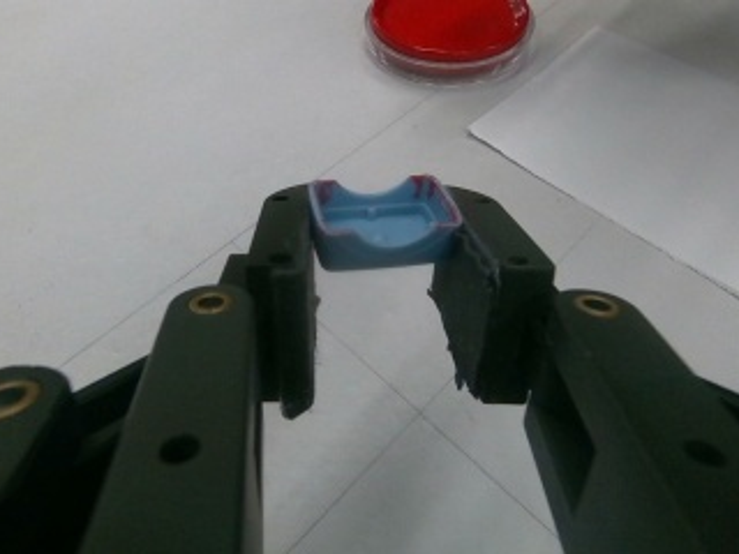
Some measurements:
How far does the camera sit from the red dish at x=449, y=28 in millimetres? 231 millimetres
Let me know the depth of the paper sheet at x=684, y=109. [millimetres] 219 millimetres
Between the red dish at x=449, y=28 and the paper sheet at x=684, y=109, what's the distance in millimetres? 107 millimetres
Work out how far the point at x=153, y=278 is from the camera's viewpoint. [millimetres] 171 millimetres
